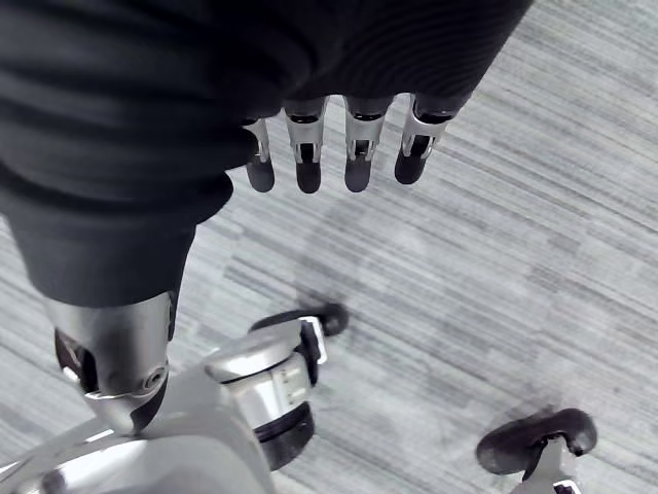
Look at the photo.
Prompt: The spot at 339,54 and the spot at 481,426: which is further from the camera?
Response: spot at 481,426

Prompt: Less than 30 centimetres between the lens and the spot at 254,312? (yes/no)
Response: no

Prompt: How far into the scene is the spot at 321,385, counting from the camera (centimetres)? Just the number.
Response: 54.8

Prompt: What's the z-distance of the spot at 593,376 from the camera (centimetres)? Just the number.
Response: 53.4

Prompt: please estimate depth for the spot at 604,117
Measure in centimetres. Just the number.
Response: 56.0

